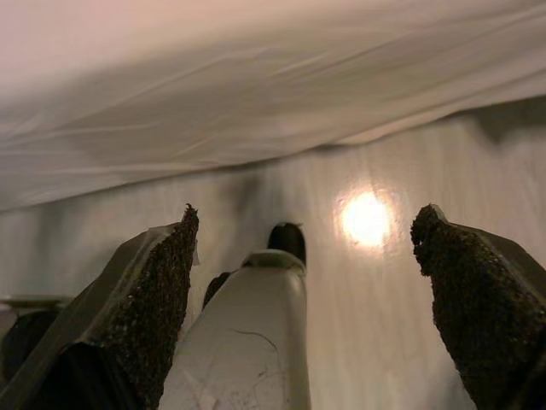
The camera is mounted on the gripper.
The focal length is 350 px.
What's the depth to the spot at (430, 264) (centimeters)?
approximately 9.9 cm

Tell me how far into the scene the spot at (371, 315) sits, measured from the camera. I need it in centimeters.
approximately 59.6 cm

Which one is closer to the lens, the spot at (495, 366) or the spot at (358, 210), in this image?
the spot at (495, 366)

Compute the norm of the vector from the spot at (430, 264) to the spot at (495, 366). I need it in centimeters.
approximately 3.3 cm

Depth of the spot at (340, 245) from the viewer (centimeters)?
approximately 61.2 cm

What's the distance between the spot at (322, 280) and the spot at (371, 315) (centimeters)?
approximately 10.2 cm

